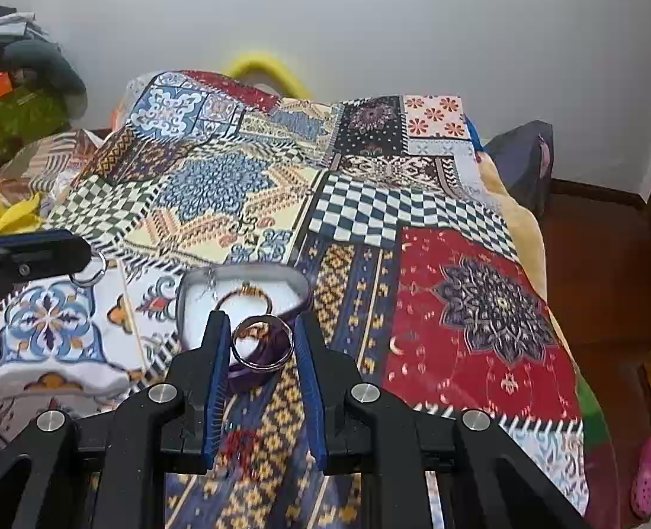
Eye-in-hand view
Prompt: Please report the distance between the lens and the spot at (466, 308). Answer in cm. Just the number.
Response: 26.5

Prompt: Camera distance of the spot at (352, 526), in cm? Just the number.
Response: 15.3

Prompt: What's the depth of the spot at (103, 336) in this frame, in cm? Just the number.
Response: 24.4

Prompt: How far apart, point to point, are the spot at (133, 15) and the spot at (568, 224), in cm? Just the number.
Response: 206.4

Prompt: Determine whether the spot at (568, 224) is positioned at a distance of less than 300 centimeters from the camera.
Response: yes

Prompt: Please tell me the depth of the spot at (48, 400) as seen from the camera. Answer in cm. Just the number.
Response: 17.5

